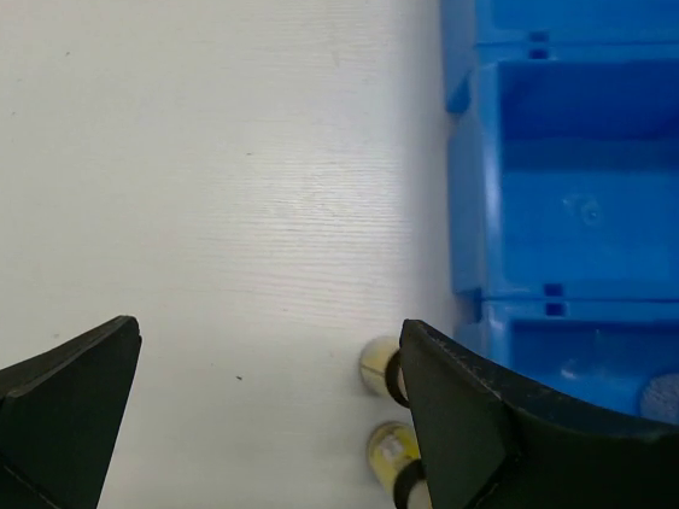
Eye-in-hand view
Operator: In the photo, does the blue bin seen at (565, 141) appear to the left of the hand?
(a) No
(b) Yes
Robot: (a) No
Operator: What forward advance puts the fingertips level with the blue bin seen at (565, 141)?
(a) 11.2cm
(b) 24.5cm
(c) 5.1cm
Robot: (b) 24.5cm
